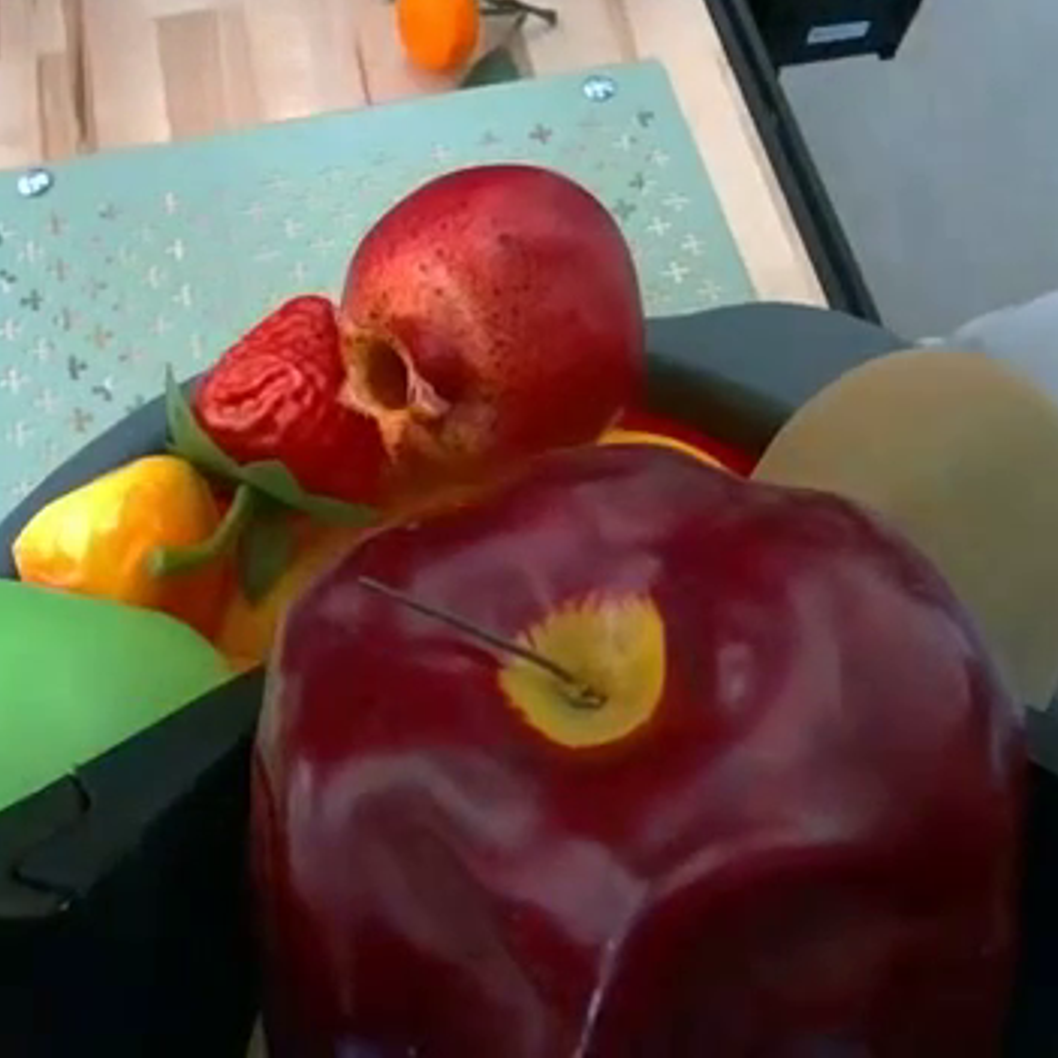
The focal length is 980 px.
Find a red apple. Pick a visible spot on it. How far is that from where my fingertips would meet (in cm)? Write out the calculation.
Where the fingertips would meet: pixel (602, 695), depth ≈ 11.0 cm
Red apple: pixel (640, 842), depth ≈ 6.3 cm
Forward = object depth − fingertip depth = 6.3 − 11.0 = -4.7 cm
Right of the fingertips ≈ -0.2 cm
Down from the fingertips ≈ 0.2 cm
Total distance = √(forward² + right² + down²) = √((-4.7)² + (-0.2)² + 0.2²) = 4.7 cm
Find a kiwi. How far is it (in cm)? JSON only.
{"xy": [929, 438], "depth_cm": 13.5}
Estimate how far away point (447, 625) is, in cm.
7.5
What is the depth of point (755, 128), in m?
0.471
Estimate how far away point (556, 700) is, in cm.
7.0
